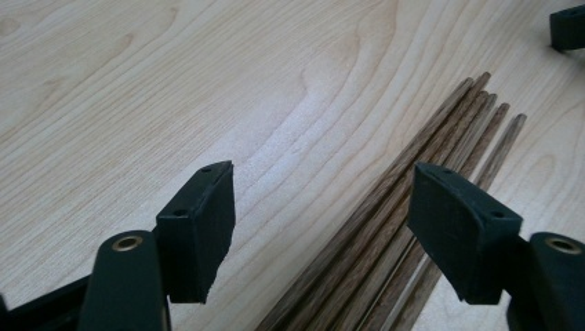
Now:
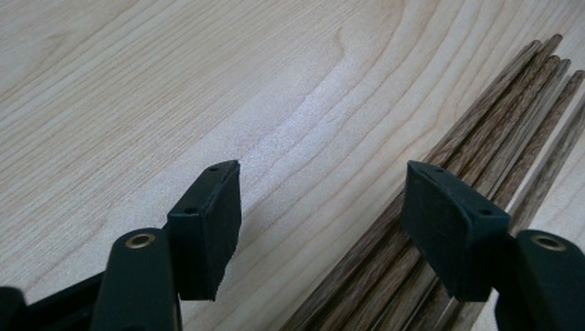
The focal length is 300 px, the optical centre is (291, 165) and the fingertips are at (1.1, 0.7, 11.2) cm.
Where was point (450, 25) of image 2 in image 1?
[398, 65]
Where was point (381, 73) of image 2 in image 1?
[339, 108]
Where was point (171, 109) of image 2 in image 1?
[155, 145]
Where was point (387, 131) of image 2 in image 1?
[343, 159]
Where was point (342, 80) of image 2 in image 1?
[305, 116]
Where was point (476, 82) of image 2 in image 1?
[420, 114]
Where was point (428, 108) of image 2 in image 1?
[379, 138]
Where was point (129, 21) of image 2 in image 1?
[117, 67]
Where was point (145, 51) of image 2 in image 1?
[132, 94]
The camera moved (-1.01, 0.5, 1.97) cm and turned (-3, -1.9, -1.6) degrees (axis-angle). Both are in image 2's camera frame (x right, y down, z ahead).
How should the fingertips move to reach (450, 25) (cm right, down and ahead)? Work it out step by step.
Match in image 1: (398, 65)
Lens distortion: small
Without the rotation = (398, 65) rotated by (3, 1.9, 1.6) degrees = (415, 49)
Shift in x = 415 - 450 = -35 px
Pixels from centre = 415 - 291 = 124 px
Depth = (focal length * move right - pixels from centre * move ahead) / shift = (300 * (-1.01) - 124 * 1.97) / (-35) = (-303 - 244.28) / (-35) = -547.28 / (-35) = 15.6 cm
Right of the camera ~ 8.4 cm
Down from the camera ~ -7.4 cm
Offset = (right, down, depth) - fingertips = (8.4, -7.4, 15.6) - (1.1, 0.7, 11.2) = (7.3, -8.1, 4.4) cm
Between the fingers? no
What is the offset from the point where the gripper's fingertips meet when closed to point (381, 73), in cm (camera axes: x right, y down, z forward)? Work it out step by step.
Match in image 1: (339, 108)
Lens distortion: small
Without the rotation = (339, 108) rotated by (3, 1.9, 1.6) degrees = (352, 93)
Shift in x = 352 - 381 = -29 px
Pixels from centre = 352 - 291 = 61 px
Depth = (focal length * move right - pixels from centre * move ahead) / shift = (300 * (-1.01) - 61 * 1.97) / (-29) = (-303 - 120.17) / (-29) = -423.17 / (-29) = 14.6 cm
Right of the camera = (x - centre x) * depth / focal length = (381 - 291) * 14.6 / 300 = 4.4 cm
Down from the camera = (y - centre y) * depth / focal length = (73 - 165) * 14.6 / 300 = -4.5 cm
Offset = (right, down, depth) - fingertips = (4.4, -4.5, 14.6) - (1.1, 0.7, 11.2) = (3.3, -5.2, 3.4) cm
Between the fingers? no
